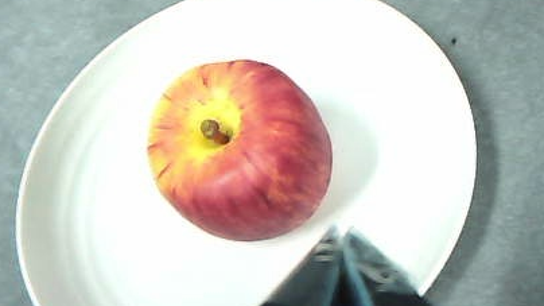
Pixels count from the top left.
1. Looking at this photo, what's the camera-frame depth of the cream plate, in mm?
263 mm from the camera.
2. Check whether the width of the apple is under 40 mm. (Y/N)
N.
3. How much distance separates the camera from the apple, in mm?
217 mm from the camera.
